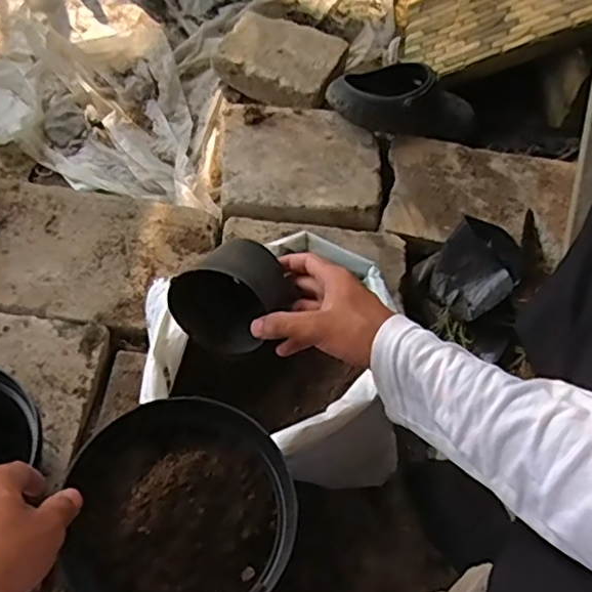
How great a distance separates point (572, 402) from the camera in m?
0.430

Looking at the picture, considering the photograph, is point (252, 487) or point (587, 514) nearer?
point (587, 514)

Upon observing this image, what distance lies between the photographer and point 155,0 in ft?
4.096

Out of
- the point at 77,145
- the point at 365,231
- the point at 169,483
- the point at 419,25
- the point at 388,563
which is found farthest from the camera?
the point at 419,25

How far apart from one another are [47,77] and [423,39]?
0.679 meters

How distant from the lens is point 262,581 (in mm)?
472

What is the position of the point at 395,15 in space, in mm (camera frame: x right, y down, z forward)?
(203, -571, 1279)

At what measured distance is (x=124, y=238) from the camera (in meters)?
0.862

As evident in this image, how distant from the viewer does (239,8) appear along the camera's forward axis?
1.223 meters

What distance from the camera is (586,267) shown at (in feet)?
1.654

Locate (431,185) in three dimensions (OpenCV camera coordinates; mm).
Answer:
(208, -169, 965)

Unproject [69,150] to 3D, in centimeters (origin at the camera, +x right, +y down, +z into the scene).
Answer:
(-37.2, -23.9, 102.4)

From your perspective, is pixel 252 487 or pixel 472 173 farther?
pixel 472 173

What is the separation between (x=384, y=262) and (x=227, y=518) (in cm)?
49.1

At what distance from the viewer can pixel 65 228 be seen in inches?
33.68

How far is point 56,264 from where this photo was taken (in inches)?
32.61

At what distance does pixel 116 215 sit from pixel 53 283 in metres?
0.131

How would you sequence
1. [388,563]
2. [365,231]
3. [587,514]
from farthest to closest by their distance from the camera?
[365,231], [388,563], [587,514]

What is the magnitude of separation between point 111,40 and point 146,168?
29.0 cm

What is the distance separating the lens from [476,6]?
3.743ft

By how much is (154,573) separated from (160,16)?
1083 millimetres

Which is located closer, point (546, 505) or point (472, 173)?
point (546, 505)

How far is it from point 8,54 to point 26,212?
0.429 metres
